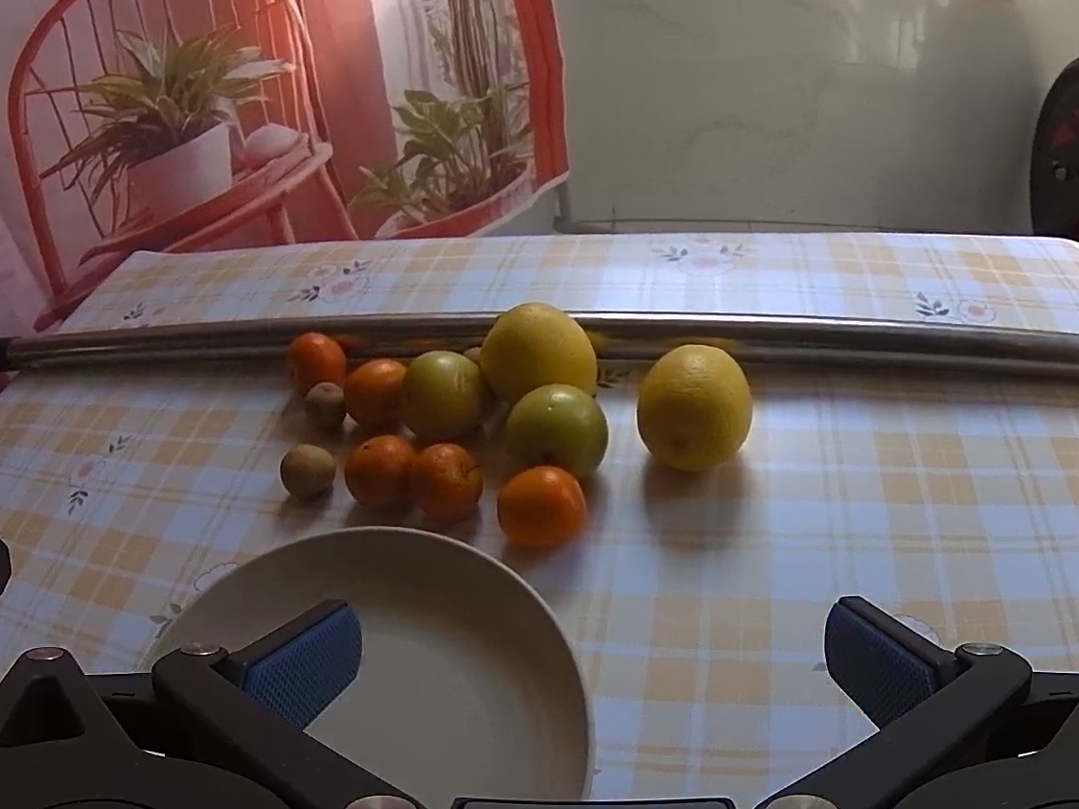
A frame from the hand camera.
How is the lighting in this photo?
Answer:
The light is fairly dim and uneven, with soft shadows falling on the near side of the fruit.
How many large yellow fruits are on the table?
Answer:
Two
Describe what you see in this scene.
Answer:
Assorted round fruits in orange, green, yellow and brown sit on a checked, floral tablecloth, with a pale round plate in front of them. A metal bar runs across the table behind the fruit, and a printed cloth showing potted plants and a red chair hangs in the background. The two jaws of a gripper reach in from the bottom of the view.
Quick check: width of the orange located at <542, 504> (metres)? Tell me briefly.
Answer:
Around 0.039 metres, I'd say.
